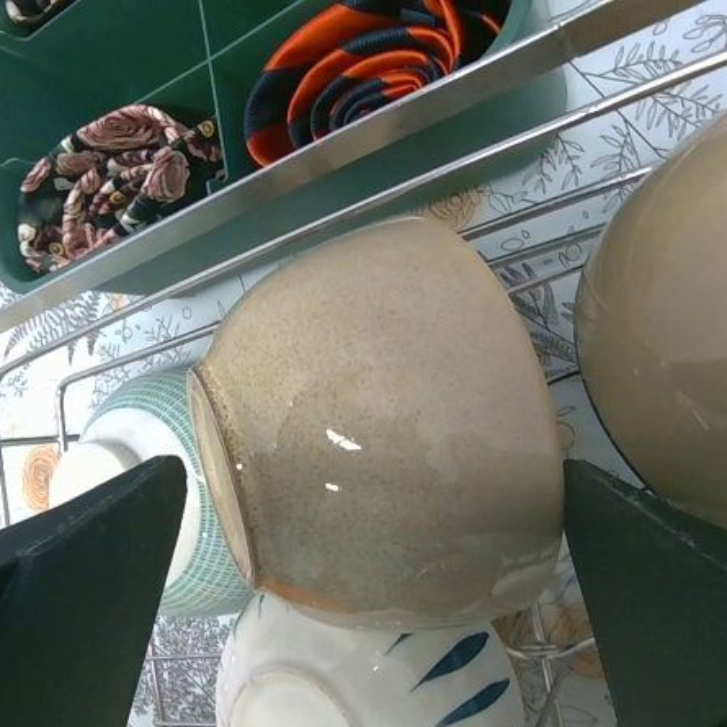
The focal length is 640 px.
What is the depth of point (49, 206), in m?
0.28
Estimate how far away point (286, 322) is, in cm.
14.3
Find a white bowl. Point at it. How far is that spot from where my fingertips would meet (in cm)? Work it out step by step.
Where the fingertips would meet: pixel (370, 475), depth: about 14.9 cm
White bowl: pixel (321, 703), depth: about 19.0 cm
Ahead = object depth - fingertip depth = 19.0 - 14.9 = 4.1 cm
Right of the fingertips: about -1.5 cm
Down from the fingertips: about 7.3 cm
Distance = sqrt(ahead^2 + right^2 + down^2) = sqrt(4.1^2 + (-1.5)^2 + 7.3^2) = 8.5 cm
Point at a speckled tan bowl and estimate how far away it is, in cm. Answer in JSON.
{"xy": [373, 404], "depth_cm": 13.3}
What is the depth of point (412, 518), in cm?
13.4
